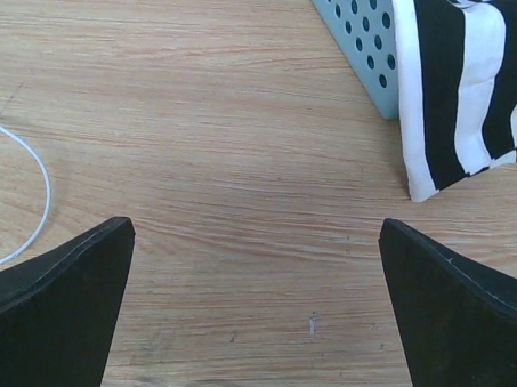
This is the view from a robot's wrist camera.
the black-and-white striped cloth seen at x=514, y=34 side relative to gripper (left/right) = right
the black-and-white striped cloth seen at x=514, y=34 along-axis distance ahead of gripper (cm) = 9.1
